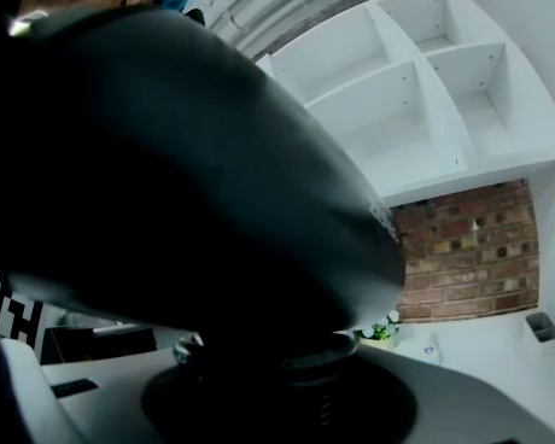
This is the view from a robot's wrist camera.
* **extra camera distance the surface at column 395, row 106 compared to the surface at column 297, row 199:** 435 mm
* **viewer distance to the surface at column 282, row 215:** 65 mm
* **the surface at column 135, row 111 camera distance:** 49 mm
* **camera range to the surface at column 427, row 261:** 531 mm
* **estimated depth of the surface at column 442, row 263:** 497 mm
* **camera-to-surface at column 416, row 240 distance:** 560 mm
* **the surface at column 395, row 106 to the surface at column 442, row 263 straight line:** 567 mm
